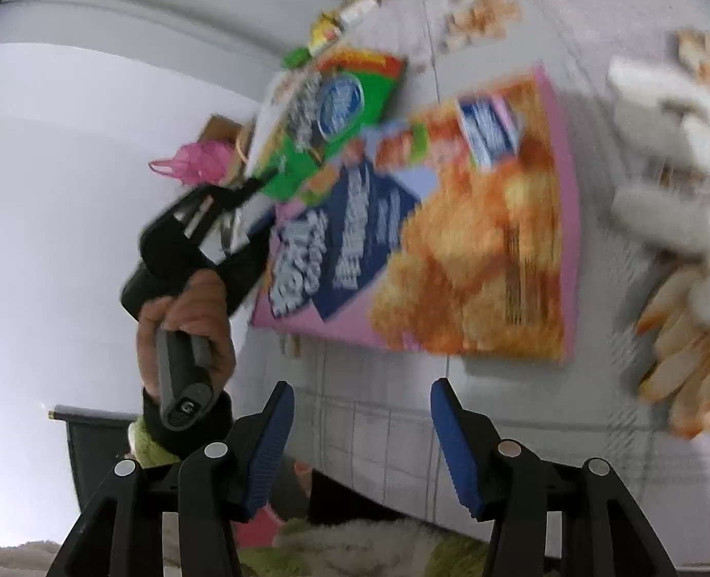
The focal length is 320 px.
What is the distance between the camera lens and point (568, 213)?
101mm

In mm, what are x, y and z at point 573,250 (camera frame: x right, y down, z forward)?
(81, -16, 97)

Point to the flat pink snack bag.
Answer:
(447, 220)

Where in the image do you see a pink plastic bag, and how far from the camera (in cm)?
(200,160), 114.2 cm

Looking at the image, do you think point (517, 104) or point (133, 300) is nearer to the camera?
point (517, 104)

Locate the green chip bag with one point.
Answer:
(339, 112)

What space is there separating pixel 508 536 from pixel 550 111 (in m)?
0.160

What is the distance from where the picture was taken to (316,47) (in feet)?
1.194

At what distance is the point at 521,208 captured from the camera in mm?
117

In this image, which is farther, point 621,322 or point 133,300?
point 133,300

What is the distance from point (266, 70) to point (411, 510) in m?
1.469

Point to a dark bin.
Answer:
[97, 452]

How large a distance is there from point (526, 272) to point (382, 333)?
8.0 cm

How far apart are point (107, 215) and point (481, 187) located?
61.01 inches

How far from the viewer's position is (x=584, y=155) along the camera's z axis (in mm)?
97

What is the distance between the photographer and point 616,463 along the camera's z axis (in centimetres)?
6.6

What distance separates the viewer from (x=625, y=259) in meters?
0.080

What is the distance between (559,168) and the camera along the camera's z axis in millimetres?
105

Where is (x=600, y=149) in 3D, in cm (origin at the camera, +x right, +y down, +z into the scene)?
(9.8, -5.9, 9.1)

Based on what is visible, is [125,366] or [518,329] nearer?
[518,329]

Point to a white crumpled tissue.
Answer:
[683, 158]

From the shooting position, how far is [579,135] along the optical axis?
9.8 centimetres
